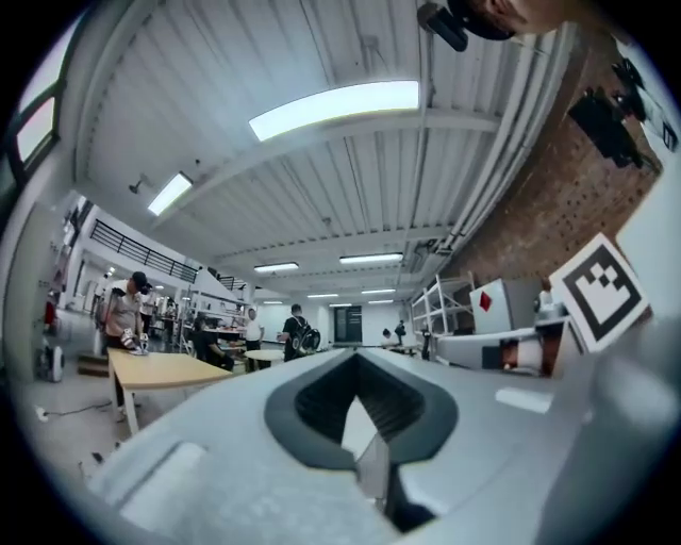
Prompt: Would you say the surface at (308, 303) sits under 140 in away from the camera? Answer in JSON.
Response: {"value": false}

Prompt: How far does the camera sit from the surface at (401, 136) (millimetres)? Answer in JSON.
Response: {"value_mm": 1120}

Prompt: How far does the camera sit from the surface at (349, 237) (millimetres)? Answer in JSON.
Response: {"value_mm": 2662}

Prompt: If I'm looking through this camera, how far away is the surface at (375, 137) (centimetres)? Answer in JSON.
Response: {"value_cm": 115.1}

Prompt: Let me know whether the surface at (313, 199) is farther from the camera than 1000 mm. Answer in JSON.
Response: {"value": true}

